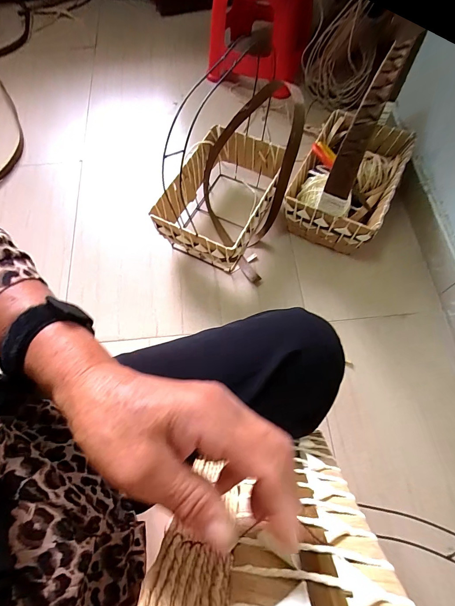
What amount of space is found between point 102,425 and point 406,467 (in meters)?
0.734

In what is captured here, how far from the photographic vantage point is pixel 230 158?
3.014 feet

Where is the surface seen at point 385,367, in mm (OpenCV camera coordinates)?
(372, 152, 759)

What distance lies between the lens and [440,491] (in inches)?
25.84

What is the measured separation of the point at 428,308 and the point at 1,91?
157.4 cm

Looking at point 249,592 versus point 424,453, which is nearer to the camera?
point 249,592

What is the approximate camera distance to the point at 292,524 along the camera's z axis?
158mm

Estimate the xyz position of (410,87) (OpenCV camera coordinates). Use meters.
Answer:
(0.480, -0.565, 0.843)

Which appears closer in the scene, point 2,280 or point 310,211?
point 2,280

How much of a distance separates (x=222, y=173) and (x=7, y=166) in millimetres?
681

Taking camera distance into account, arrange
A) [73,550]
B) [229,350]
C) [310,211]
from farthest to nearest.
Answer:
[310,211] → [229,350] → [73,550]

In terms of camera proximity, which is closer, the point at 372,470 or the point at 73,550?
the point at 73,550

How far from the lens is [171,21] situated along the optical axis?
134.9cm

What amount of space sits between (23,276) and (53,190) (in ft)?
3.204

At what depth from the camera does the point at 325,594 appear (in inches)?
7.09

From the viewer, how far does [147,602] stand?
0.171 meters

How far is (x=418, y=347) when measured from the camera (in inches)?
30.36

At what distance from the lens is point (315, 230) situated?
2.689 feet

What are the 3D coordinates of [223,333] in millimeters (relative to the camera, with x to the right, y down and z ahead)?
(-4, 35, 365)

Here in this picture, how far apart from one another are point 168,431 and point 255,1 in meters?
1.514

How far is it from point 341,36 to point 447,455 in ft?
3.938

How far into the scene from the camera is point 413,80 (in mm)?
825

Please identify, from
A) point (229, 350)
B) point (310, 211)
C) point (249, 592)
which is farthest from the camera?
point (310, 211)
